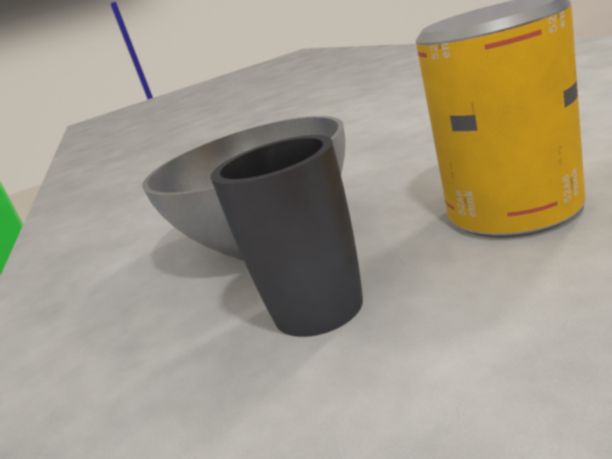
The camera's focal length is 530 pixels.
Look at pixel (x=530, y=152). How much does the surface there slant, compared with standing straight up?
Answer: approximately 0 deg
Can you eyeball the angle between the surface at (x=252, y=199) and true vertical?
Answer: approximately 0 deg
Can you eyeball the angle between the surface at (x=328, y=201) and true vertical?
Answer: approximately 1 deg
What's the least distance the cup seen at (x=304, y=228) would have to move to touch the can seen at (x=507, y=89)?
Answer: approximately 6.5 cm
